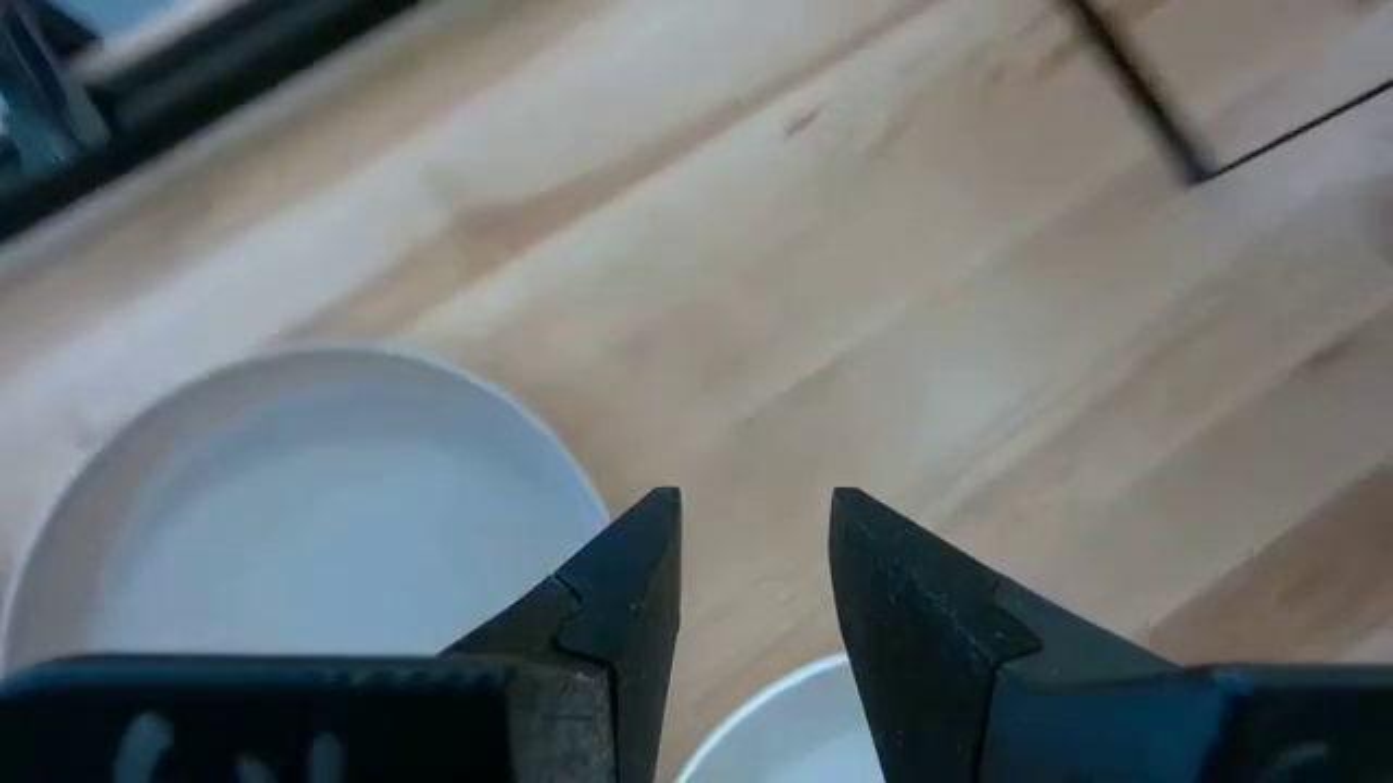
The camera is 23.9 centimetres above the work surface.
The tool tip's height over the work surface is 12.9 centimetres.
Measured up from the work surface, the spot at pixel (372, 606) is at 0.0 centimetres.
